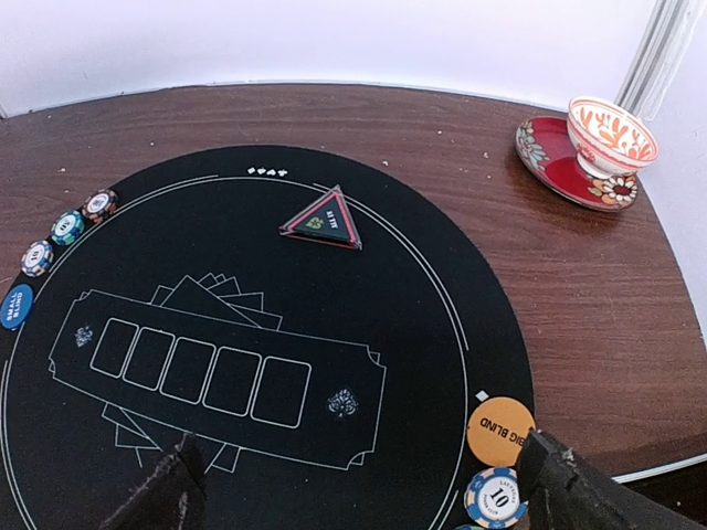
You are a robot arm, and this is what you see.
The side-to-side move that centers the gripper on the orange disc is 3.6 inches to the right.
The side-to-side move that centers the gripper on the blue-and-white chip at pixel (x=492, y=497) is 3.1 inches to the right.
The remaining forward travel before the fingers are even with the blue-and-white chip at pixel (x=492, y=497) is 2.0 inches.
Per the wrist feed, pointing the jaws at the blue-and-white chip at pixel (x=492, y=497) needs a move down.
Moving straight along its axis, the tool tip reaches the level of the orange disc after 3.8 inches.
